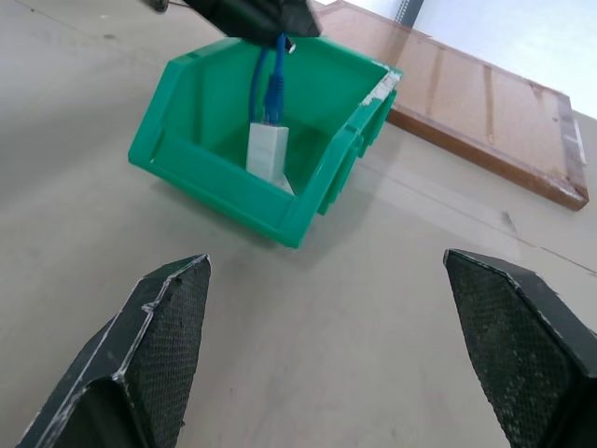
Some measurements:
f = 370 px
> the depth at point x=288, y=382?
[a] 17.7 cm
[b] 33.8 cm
a
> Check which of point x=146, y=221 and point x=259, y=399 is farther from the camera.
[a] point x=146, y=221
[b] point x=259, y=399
a
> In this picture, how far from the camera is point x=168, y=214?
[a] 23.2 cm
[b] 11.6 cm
a
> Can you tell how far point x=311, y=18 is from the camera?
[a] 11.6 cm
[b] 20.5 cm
b
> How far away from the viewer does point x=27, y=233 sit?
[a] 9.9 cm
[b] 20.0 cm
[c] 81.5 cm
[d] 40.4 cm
b
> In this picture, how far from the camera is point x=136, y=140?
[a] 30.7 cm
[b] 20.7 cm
b
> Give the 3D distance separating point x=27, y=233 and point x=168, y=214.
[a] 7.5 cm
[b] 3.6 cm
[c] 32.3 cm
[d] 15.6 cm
a
